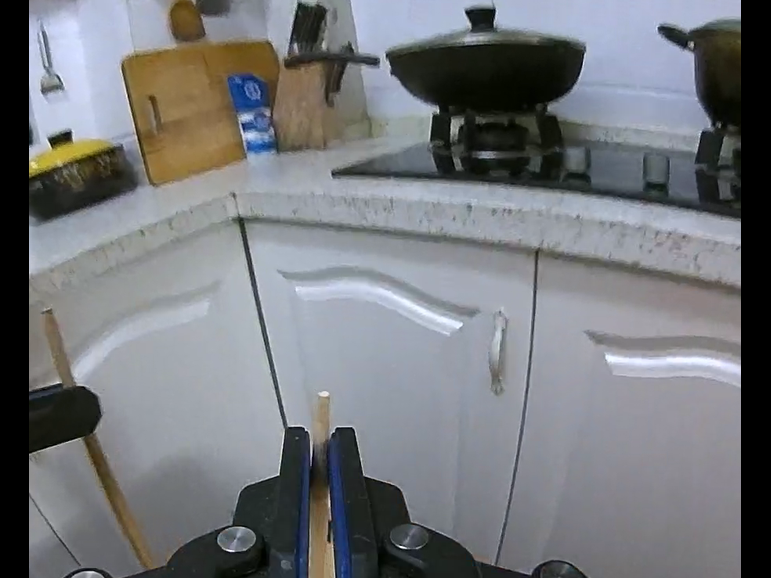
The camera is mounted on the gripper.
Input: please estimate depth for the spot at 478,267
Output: ~529 millimeters.
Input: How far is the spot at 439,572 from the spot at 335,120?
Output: ~1055 millimeters.
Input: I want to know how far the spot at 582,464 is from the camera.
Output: ~543 millimeters.
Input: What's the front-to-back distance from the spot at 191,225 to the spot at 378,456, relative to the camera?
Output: ~147 millimeters.
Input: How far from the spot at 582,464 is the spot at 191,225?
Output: ~604 millimeters.
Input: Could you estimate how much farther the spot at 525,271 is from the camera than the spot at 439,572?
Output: ~430 millimeters.
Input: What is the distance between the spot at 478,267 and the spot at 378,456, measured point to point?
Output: ~398 millimeters.
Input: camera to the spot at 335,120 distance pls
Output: ~1029 millimeters.
